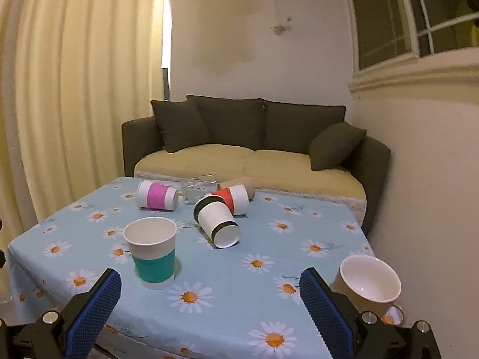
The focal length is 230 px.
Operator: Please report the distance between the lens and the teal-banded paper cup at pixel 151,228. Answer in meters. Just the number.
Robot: 0.319
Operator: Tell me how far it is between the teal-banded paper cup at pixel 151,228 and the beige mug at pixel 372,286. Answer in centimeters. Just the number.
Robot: 32.8
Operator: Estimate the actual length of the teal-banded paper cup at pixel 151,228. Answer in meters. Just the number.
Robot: 0.105
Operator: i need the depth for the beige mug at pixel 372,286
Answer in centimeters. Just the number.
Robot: 23.3
